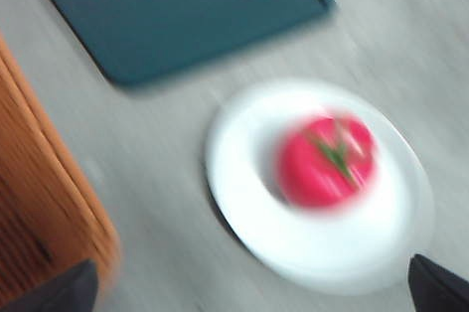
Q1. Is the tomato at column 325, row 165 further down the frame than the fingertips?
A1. no

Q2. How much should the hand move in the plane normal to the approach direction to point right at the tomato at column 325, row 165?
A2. right 4.9 centimetres, down 4.4 centimetres

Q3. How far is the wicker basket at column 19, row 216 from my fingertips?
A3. 23.4 centimetres

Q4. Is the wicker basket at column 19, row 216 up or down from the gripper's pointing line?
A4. down

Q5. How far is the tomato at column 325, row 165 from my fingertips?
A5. 20.5 centimetres

